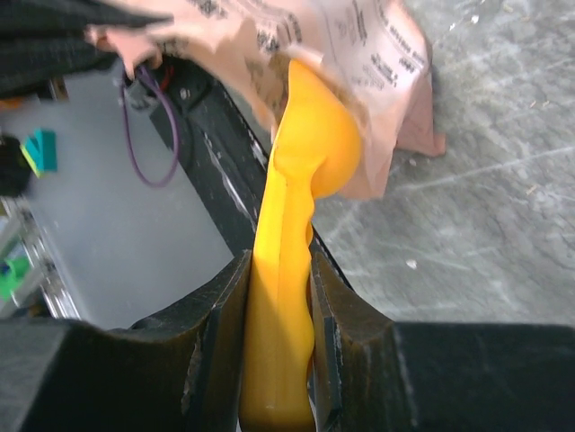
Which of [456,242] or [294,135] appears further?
[456,242]

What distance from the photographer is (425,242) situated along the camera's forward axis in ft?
1.200

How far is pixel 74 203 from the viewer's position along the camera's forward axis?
63.7cm

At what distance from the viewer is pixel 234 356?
0.095 m

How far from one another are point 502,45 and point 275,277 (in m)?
0.332

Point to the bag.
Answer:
[359, 63]

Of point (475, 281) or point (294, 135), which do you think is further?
point (475, 281)

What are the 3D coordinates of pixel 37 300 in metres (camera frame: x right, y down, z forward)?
(-0.534, 0.178, 0.725)

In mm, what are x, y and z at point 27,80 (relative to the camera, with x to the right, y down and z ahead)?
(-147, -74, 193)

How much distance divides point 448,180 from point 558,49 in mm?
140

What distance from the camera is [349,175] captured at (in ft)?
0.624

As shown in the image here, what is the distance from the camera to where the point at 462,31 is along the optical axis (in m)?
0.336

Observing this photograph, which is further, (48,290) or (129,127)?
(48,290)

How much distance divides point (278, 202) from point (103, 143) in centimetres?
54.5

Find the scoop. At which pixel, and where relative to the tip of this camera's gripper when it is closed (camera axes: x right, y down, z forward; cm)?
(301, 180), offset (0.9, -3.4, 1.3)

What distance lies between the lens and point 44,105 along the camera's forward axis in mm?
651

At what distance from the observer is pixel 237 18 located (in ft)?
0.650

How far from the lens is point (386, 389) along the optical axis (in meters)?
0.035

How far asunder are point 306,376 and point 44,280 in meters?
0.767
